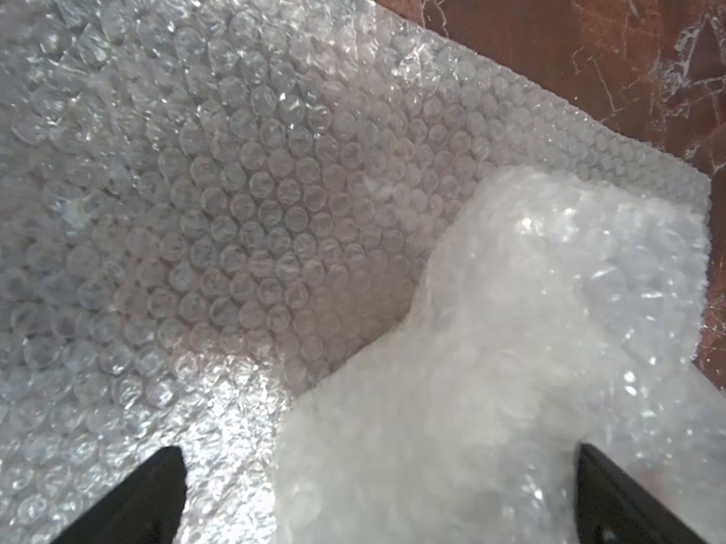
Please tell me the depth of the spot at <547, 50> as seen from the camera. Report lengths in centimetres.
About 20.4cm
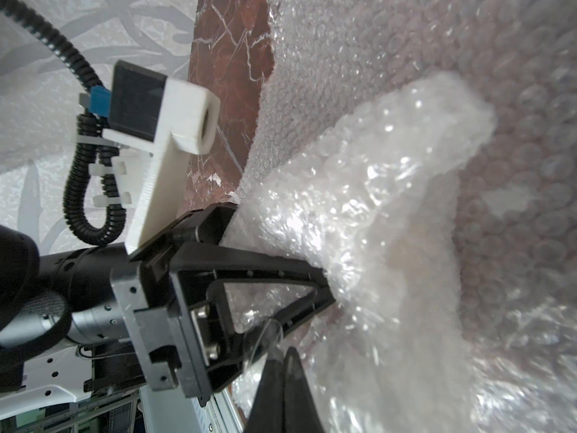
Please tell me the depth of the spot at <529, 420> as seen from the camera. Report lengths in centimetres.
About 11.5cm
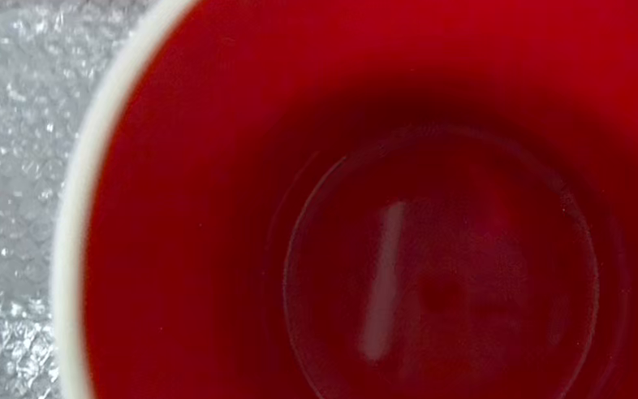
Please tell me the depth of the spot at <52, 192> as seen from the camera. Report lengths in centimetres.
About 31.9cm
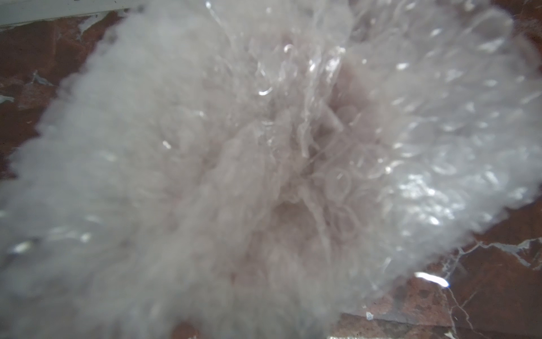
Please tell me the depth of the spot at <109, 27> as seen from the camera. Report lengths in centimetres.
About 16.4cm
